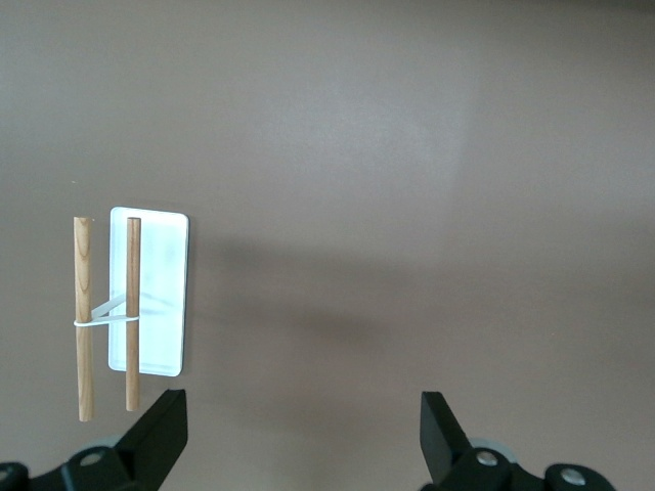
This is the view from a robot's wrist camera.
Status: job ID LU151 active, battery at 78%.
What depth does the camera see the point located at (155,297) at (cm)?
55.8 cm

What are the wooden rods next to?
They are next to a pale rectangular item with rounded corners.

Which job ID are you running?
I'm running job ID LU151.

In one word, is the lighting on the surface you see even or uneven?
Uneven

Now determine: the spot at pixel (437,421) or the spot at pixel (229,370), which is farther from the camera?
the spot at pixel (229,370)

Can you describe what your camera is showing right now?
Two wooden rods joined by a thin white piece and a pale rectangular item with rounded corners are on a plain grey-brown surface, with two black gripper fingers at the bottom edge.

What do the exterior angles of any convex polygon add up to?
360 degrees

